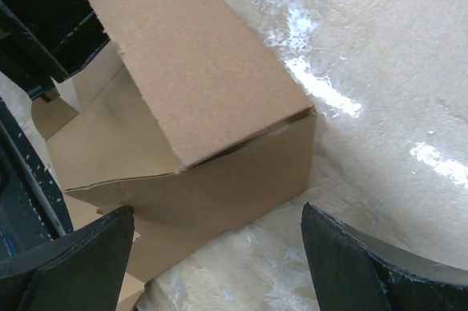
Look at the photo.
From the fingertips, the distance to the box seen at (192,136) comes to six centimetres.
